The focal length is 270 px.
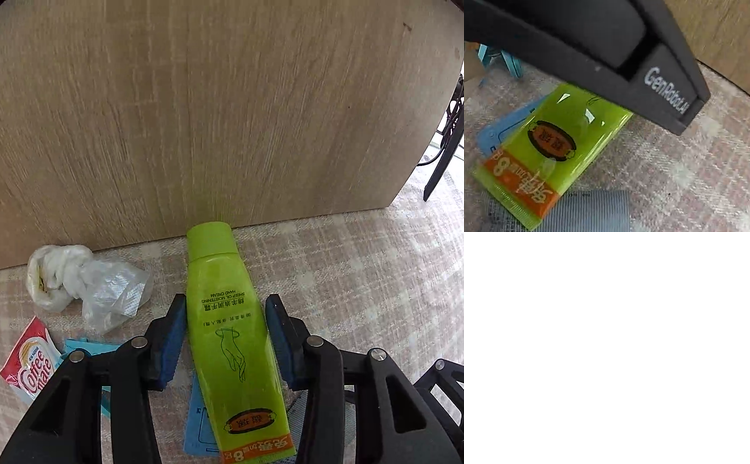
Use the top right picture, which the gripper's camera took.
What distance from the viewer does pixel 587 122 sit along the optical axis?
13.7 cm

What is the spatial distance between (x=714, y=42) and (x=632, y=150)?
99 millimetres

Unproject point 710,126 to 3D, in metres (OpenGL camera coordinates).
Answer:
(0.064, -0.004, -0.158)

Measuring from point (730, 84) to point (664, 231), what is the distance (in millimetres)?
116

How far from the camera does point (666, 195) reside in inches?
5.20

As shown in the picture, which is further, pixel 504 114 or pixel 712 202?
pixel 504 114

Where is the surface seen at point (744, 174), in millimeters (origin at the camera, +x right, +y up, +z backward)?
(82, -30, -141)

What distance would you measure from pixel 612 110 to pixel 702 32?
9.4 centimetres

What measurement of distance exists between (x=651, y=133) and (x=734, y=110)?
0.07 metres

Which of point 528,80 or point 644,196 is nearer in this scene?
point 644,196

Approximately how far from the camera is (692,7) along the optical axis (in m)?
0.17

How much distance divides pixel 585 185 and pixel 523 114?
5.5 cm

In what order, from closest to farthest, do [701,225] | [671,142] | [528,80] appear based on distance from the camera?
[701,225] → [671,142] → [528,80]

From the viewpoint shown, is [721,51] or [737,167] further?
[721,51]

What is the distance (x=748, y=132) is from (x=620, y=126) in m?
0.09

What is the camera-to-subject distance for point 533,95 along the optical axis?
16.3 centimetres

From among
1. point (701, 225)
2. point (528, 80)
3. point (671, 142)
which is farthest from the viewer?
point (528, 80)

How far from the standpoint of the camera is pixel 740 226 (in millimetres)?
124

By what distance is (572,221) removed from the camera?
12.1 cm

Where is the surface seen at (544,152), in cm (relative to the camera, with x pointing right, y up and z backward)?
(-3.0, -1.8, -12.8)

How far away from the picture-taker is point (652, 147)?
0.15 meters

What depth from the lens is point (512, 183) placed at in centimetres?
12.1

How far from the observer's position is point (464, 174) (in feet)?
0.43
